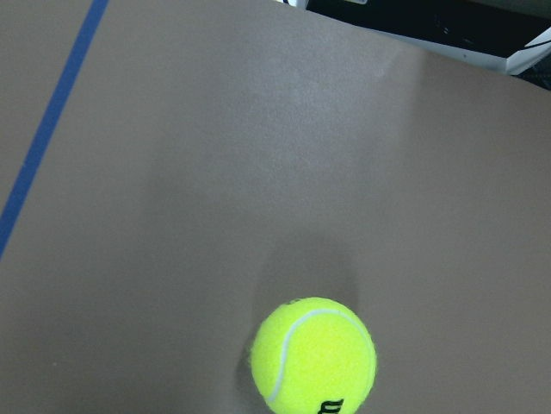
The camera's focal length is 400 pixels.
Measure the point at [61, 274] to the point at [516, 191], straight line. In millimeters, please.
323
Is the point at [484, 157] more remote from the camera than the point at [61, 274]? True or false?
true
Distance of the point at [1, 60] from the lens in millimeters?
263
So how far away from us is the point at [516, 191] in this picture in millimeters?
297
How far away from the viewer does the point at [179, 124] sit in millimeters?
272
